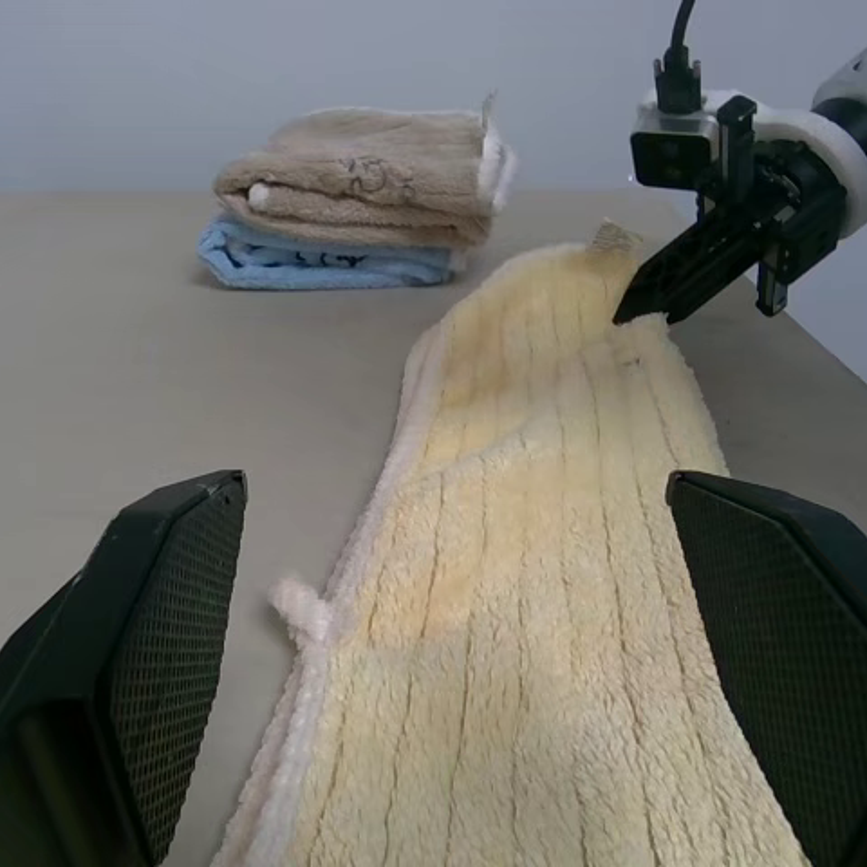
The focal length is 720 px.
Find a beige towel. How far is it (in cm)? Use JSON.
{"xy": [349, 176], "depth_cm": 36.4}
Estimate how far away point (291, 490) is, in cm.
23.6
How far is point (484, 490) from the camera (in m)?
0.22
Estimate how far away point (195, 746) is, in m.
0.08
